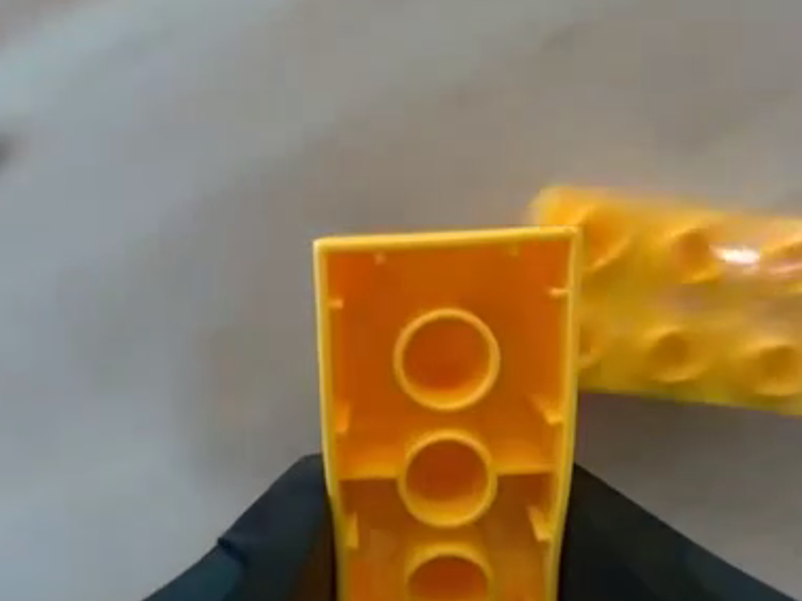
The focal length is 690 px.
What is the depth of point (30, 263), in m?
0.14
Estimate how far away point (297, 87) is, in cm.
13.1
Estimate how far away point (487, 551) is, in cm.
9.0
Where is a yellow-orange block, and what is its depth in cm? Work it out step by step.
Location: (447, 305)
Edges: (326, 464), (570, 464)
Apparent span = 570 - 326 = 244 px
Physical span ≈ 3.0 cm
Depth = focal length · physical span / apparent span = 690 · 3.0 / 244 = 8.5 cm
